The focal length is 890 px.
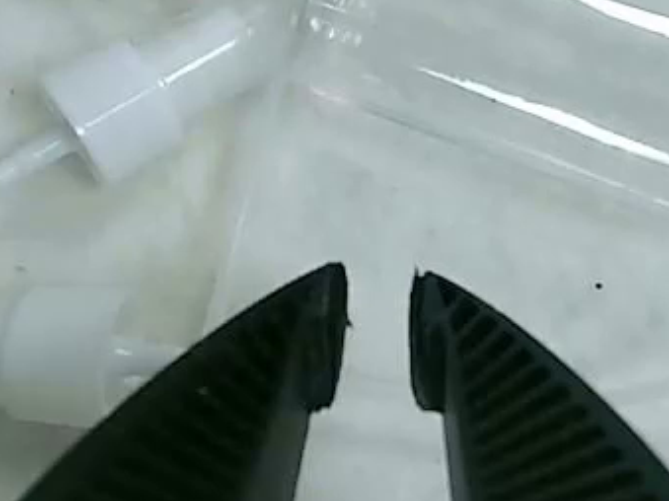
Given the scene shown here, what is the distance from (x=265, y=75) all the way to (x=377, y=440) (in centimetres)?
7.8

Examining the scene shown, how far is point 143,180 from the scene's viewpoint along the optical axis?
7.12 inches

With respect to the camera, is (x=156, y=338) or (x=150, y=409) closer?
(x=150, y=409)

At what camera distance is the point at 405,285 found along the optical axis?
0.584 feet

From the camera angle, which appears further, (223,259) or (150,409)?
(223,259)

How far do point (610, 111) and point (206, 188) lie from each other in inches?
3.46

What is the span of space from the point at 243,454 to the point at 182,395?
14 mm

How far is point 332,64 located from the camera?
0.189 metres

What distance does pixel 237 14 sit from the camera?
0.625 ft

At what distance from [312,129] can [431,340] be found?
69 mm

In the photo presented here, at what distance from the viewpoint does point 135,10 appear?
0.192m

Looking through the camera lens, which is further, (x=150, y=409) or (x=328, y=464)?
(x=328, y=464)

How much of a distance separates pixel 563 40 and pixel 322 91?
0.181 ft

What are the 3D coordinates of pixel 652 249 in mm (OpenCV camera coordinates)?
(66, 0, 181)

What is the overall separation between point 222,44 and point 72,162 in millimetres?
38

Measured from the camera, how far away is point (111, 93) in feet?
0.561

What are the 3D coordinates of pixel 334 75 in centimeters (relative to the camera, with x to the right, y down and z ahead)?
(0.0, -3.7, 18.9)

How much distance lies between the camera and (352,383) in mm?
173

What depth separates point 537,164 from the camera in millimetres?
185

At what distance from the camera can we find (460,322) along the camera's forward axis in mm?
131

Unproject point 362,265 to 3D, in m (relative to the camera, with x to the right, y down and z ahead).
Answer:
(0.006, 0.003, 0.179)
